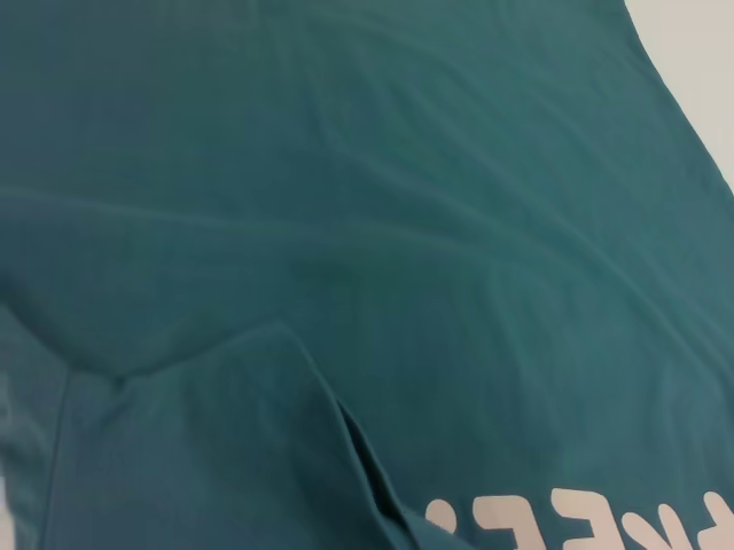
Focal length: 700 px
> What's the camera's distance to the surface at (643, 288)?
40.5 cm
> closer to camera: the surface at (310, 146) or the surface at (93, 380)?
The surface at (93, 380)
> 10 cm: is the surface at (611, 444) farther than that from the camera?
Yes
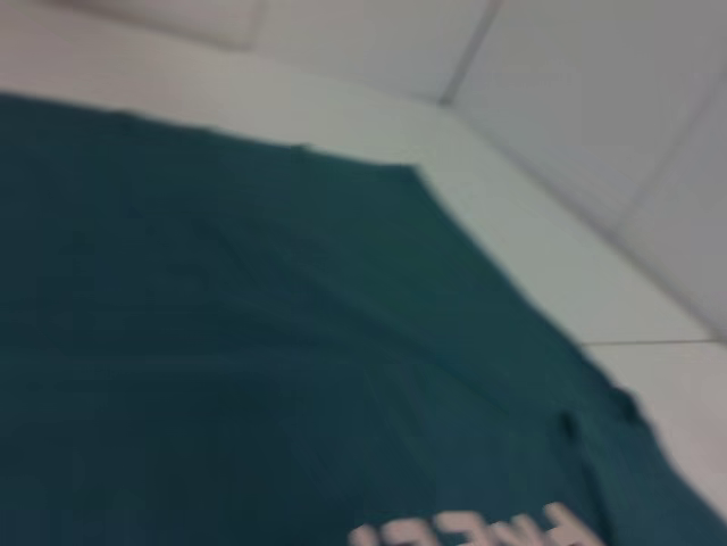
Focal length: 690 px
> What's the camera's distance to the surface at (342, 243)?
61.9 cm
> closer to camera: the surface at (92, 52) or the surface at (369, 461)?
The surface at (369, 461)
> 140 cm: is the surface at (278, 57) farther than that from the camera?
No
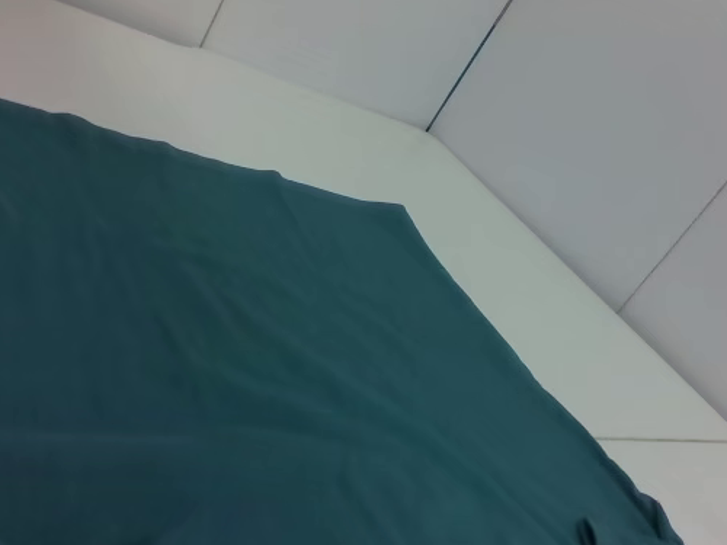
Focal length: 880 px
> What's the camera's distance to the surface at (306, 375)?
54.0 cm
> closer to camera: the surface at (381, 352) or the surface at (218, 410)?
The surface at (218, 410)
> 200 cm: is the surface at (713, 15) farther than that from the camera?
No
